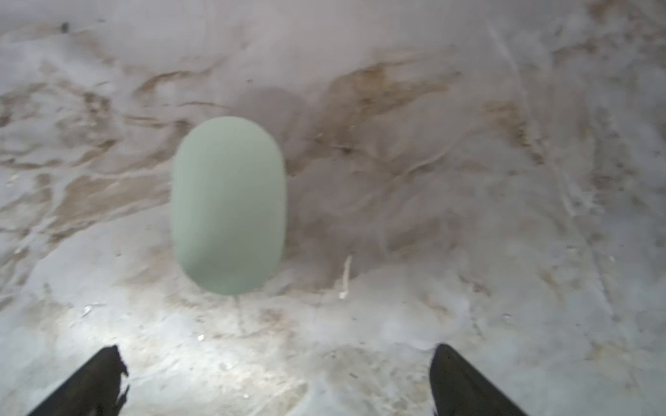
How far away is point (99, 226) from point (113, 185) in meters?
0.017

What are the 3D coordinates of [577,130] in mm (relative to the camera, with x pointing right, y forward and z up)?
(104, 161, 33)

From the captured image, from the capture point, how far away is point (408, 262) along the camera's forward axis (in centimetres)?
15.2

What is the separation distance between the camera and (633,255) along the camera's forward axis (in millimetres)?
173

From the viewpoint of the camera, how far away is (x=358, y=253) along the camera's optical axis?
0.147m

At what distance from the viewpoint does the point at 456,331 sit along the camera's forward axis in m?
0.161

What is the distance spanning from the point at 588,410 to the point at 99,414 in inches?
7.97

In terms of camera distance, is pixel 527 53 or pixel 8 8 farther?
pixel 527 53

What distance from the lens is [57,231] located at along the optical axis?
11.9 cm

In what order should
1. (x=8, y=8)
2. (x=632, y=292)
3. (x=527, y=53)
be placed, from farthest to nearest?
(x=632, y=292) → (x=527, y=53) → (x=8, y=8)

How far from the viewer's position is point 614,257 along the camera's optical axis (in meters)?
0.172

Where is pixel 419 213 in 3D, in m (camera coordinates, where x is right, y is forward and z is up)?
(0.036, 0.150, -0.002)

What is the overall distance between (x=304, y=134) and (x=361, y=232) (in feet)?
0.153

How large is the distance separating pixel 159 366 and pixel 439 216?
13.5cm

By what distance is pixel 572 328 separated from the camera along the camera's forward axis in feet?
0.563

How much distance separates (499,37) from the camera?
14.8 centimetres

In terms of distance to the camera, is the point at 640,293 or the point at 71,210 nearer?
the point at 71,210
